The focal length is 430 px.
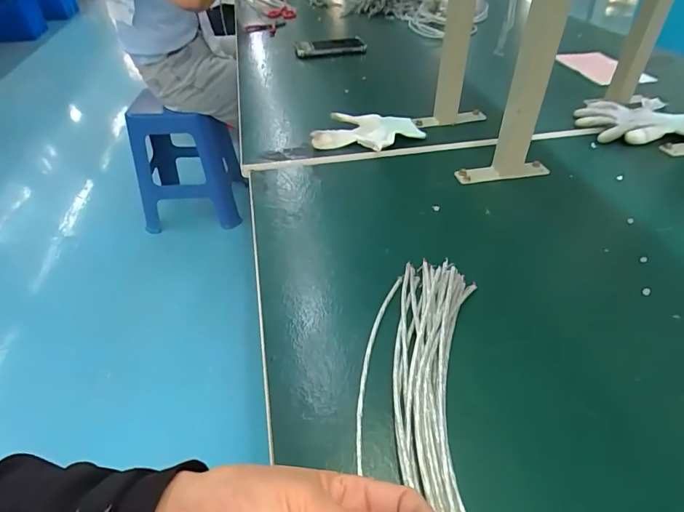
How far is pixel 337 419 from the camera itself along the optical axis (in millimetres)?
326

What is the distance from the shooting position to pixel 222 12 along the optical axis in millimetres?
1975

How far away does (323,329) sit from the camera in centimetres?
39.5

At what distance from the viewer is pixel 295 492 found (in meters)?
0.191

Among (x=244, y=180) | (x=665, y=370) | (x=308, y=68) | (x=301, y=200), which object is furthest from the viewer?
(x=244, y=180)

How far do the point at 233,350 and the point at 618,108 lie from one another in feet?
6.147

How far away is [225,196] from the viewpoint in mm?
1987

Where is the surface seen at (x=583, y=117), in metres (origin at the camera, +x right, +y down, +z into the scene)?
(0.381, -0.218, 0.671)

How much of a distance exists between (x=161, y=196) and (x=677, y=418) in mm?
1850

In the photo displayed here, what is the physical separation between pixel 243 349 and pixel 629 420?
6.421 ft

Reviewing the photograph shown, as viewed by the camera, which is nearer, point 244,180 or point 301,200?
point 301,200

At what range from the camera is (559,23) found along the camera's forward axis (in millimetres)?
411

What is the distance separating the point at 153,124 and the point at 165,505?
1.708 meters

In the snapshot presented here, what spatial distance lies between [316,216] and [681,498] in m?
0.417

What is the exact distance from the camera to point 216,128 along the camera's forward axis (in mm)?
1690

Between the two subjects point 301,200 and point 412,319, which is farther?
point 301,200

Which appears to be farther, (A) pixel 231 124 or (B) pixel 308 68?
(A) pixel 231 124

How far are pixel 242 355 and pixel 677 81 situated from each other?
1.905m

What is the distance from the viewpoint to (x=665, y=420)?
1.068ft

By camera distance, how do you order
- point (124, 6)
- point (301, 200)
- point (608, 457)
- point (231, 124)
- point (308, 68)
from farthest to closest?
1. point (231, 124)
2. point (124, 6)
3. point (308, 68)
4. point (301, 200)
5. point (608, 457)

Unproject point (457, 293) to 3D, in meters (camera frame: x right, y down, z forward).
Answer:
(0.111, 0.036, 0.412)

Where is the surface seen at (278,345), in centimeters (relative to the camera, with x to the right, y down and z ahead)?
(-5.7, 8.0, 38.1)

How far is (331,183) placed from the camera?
593 millimetres
